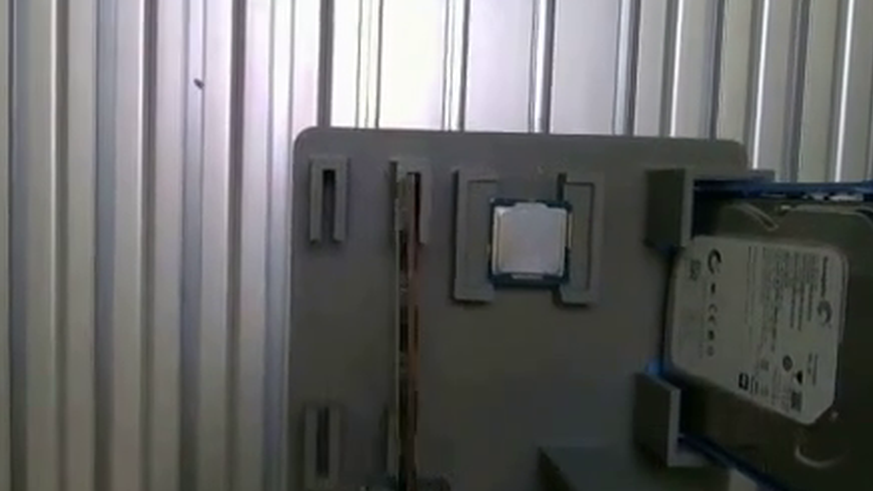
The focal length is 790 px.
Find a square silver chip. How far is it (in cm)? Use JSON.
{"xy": [529, 227], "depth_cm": 34.5}
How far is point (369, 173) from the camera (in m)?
0.353
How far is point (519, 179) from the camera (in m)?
0.353
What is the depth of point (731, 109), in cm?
36.3
